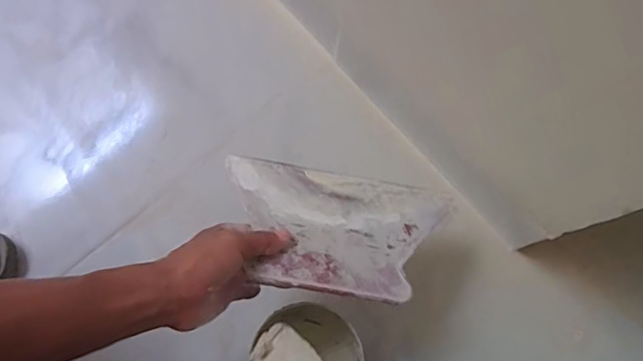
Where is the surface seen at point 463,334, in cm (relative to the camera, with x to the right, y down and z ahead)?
(15.4, 16.7, 58.0)

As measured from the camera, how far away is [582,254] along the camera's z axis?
59.4 centimetres

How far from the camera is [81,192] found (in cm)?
60.6

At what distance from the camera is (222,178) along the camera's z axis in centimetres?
62.3

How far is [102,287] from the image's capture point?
382 mm

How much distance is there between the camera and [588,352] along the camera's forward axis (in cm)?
56.8

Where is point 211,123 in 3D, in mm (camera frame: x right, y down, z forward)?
(-130, -67, 631)

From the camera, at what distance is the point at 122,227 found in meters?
0.603

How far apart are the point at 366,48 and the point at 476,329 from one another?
1.148ft

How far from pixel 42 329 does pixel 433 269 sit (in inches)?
15.37

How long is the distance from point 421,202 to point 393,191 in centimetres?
2.9

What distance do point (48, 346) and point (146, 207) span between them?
0.866 ft

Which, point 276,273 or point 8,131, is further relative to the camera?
point 8,131

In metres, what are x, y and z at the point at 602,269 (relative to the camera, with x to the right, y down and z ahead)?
(0.311, 0.099, 0.593)

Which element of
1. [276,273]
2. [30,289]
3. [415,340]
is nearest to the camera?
[30,289]

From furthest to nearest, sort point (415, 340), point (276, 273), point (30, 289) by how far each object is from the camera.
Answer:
point (415, 340), point (276, 273), point (30, 289)

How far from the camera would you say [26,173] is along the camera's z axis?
23.55 inches

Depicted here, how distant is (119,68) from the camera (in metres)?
0.632

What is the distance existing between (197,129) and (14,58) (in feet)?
0.765

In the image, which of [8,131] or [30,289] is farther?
[8,131]

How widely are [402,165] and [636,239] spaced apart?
27.2cm

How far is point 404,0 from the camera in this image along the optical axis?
61.8 centimetres

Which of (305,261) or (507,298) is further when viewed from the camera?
(507,298)
